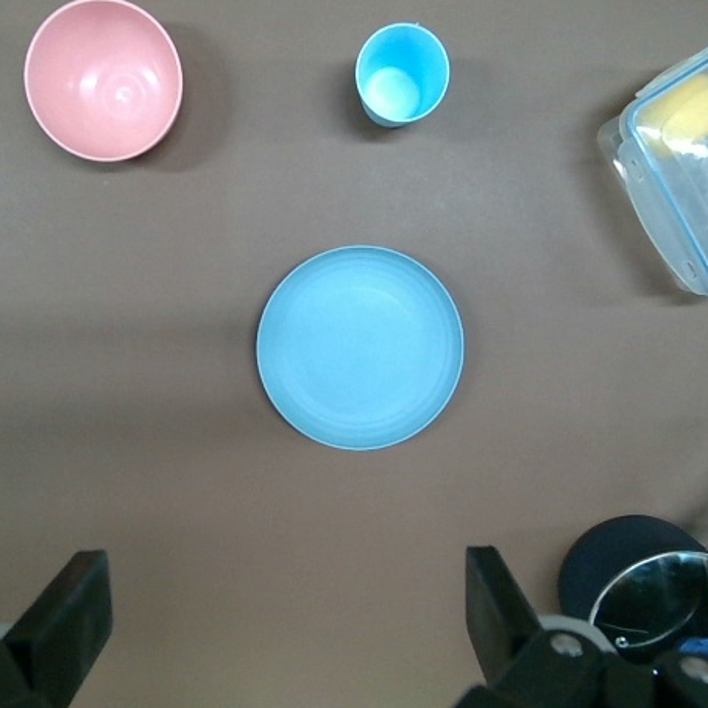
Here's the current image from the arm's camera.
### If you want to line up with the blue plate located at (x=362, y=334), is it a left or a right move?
I'm going with right.

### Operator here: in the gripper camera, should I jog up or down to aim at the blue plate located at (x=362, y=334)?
It has to go up to point at the blue plate located at (x=362, y=334).

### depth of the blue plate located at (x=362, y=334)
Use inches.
About 23.5 in.

